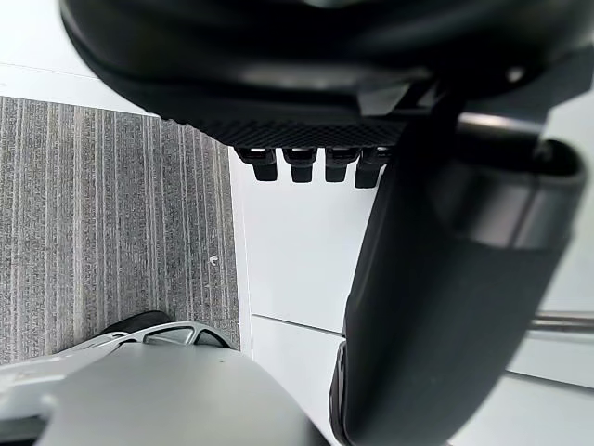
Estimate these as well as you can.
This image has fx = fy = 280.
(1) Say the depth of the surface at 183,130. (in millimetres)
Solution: 606
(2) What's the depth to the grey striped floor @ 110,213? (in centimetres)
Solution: 52.0
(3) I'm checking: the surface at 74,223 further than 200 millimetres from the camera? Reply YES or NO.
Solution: YES
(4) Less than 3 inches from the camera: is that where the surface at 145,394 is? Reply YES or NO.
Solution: NO
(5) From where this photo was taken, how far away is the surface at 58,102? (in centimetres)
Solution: 50.7
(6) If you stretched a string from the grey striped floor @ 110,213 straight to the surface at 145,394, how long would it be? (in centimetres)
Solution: 48.4
